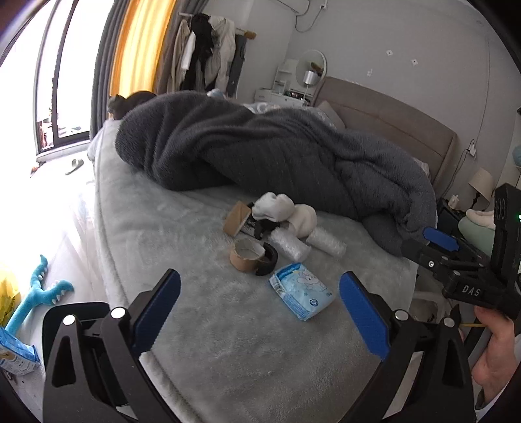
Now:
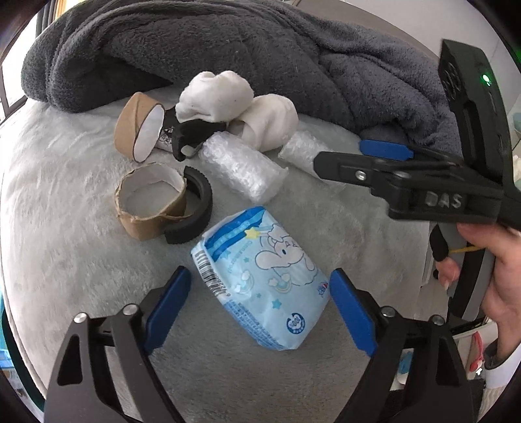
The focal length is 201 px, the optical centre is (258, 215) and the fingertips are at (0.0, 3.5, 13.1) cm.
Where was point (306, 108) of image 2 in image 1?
[324, 207]
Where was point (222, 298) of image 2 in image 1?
[283, 293]
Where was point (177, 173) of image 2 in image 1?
[260, 245]
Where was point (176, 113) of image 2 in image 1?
[252, 212]
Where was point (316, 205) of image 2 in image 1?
[325, 265]
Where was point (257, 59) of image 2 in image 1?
[294, 176]
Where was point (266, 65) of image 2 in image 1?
[299, 181]
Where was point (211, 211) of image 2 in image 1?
[276, 264]
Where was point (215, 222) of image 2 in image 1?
[278, 268]
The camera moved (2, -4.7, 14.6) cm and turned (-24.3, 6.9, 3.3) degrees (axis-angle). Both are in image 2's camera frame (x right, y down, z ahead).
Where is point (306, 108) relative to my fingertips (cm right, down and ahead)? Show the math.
In image 1: (324, 207)
Lens distortion: too large to triangulate
Depth by eye: about 26.8 cm
Right of the camera: about 7.3 cm
Down from the camera: about -16.4 cm
Offset = (right, down, depth) - fingertips = (7.3, -16.4, 26.8) - (0.0, 3.5, 13.1) = (7.3, -19.9, 13.7) cm
Would the fingertips close on that exact spot? no
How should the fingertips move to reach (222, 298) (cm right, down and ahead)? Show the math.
In image 1: (283, 293)
Lens distortion: small
Corrected for the turn = (283, 293) rotated by (24.3, -6.9, -3.3) degrees = (259, 203)
Parallax in y = 203 - 298 = -95 px
Pixels from centre = 203 - 215 = -12 px
Depth = (focal length * move down - pixels from centre * move ahead) / parallax = (201 * (-4.7) - (-12) * 14.6) / (-95) = (-944.7 - (-175.2)) / (-95) = -769.5 / (-95) = 8.1 cm
Right of the camera: about -1.6 cm
Down from the camera: about 3.6 cm
Offset = (right, down, depth) - fingertips = (-1.6, 3.6, 8.1) - (0.0, 3.5, 13.1) = (-1.6, 0.1, -5.0) cm
Would the fingertips close on that exact spot? maybe
